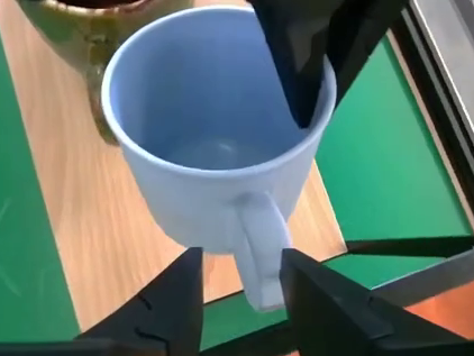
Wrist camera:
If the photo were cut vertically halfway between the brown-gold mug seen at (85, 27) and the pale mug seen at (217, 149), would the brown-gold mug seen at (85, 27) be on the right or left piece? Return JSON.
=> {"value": "left"}
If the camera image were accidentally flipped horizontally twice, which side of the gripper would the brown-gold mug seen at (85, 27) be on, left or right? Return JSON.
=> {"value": "left"}
